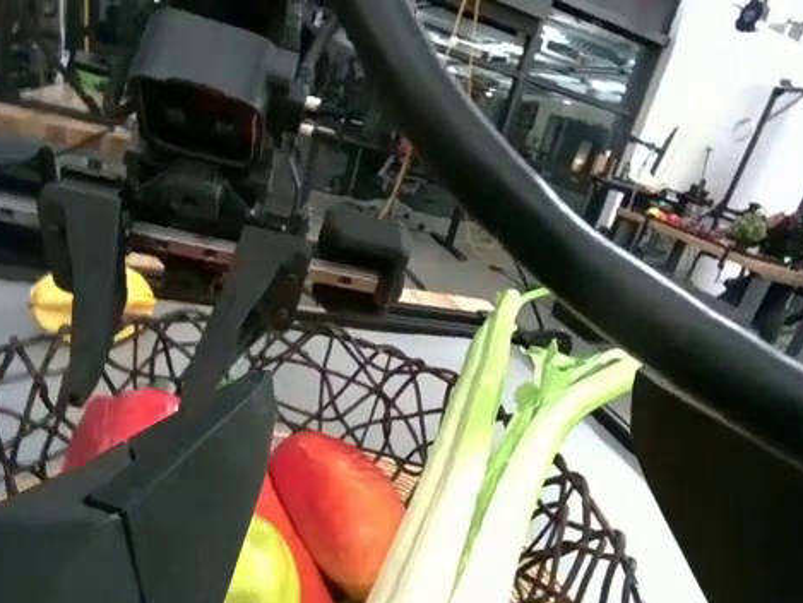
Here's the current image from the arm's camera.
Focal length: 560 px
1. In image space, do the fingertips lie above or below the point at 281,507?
above
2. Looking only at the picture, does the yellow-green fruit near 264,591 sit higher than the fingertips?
no
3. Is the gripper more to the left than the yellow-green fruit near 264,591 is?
no
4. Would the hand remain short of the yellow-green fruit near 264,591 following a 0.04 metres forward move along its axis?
yes
